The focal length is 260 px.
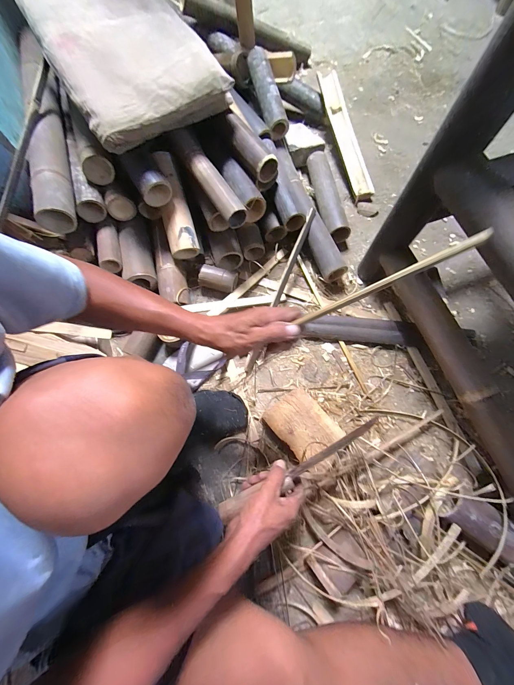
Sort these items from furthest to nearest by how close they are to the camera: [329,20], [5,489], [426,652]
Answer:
1. [329,20]
2. [426,652]
3. [5,489]

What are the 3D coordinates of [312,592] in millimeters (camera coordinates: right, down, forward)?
(107, 479, 491)

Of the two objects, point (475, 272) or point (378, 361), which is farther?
point (475, 272)

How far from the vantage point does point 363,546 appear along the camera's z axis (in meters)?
0.460

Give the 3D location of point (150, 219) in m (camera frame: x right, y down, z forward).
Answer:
(-0.280, -0.323, 0.674)

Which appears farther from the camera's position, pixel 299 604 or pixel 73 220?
pixel 73 220

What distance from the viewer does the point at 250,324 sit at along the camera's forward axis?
32.7 centimetres

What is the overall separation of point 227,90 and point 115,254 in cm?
41.6

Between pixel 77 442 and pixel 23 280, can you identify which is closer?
pixel 77 442

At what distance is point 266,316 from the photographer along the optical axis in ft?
1.076

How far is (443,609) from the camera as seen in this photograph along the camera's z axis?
0.455 metres

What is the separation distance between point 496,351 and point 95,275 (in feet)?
2.822

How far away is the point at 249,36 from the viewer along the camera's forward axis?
87.9cm

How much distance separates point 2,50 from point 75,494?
0.964m

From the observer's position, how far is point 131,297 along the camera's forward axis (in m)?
0.338

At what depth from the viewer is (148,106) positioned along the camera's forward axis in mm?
475

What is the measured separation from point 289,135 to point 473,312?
728 mm

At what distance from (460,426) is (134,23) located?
110.6 centimetres

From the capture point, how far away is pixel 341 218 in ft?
2.277

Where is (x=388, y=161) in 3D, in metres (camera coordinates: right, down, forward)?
(0.428, -0.589, 0.834)

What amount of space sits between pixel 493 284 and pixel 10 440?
0.970 meters

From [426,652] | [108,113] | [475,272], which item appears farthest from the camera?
[475,272]

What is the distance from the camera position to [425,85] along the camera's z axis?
930 millimetres
